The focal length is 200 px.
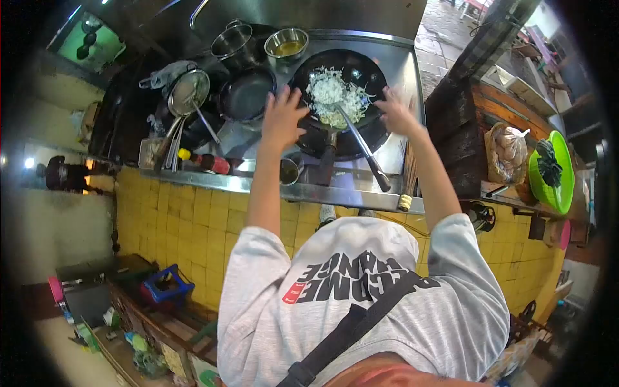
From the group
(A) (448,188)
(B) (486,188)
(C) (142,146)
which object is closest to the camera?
(A) (448,188)

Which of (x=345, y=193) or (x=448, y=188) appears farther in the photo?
(x=345, y=193)

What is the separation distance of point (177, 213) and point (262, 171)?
67.81 inches

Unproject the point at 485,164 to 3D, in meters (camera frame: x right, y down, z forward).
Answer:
(0.671, -0.098, 0.503)

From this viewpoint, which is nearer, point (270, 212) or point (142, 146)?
point (270, 212)

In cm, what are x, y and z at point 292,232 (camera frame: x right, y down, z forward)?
(-9.8, 30.6, 145.0)

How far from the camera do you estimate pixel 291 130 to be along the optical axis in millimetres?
398

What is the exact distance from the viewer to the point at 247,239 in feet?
1.140

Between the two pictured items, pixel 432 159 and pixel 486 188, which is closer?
pixel 432 159

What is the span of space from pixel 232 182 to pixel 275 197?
1.676 feet

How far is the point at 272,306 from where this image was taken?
0.788ft

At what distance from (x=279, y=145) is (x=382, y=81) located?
0.506 meters

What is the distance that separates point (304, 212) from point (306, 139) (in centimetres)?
77.4

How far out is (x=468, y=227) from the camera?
0.266 m

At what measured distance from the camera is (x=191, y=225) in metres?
1.555

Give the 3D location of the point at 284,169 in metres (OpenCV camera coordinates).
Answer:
(-0.078, -0.083, 0.750)

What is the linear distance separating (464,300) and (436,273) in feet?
0.403

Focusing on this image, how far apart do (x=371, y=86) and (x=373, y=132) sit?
0.598ft

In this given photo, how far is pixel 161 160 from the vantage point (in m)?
0.728

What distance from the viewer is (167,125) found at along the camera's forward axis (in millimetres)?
775

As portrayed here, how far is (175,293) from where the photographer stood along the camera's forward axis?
1.281m

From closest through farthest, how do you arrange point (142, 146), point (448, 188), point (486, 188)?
point (448, 188) < point (486, 188) < point (142, 146)

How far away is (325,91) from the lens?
2.293 feet
